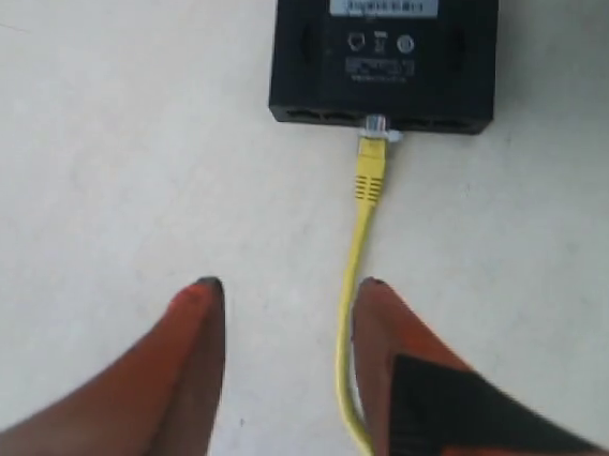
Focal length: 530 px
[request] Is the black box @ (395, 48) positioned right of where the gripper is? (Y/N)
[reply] Y
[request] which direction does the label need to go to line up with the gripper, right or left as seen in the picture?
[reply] Left
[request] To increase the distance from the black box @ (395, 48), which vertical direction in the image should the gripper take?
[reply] Down
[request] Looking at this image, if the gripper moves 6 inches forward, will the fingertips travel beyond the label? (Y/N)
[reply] Y
